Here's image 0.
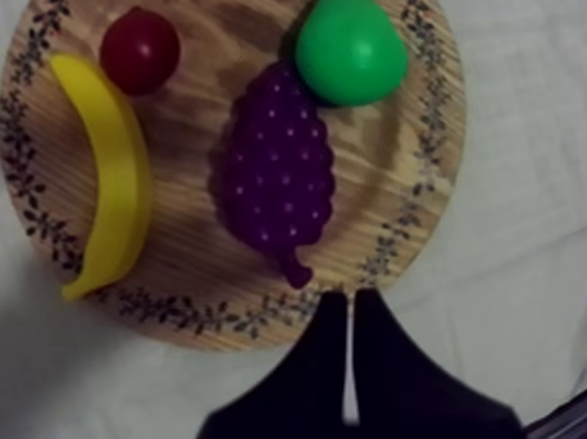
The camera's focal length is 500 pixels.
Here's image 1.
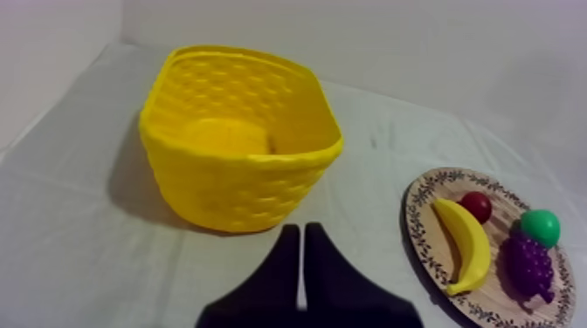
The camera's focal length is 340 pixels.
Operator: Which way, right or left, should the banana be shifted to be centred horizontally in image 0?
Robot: Right.
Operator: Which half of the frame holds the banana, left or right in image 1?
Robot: Right.
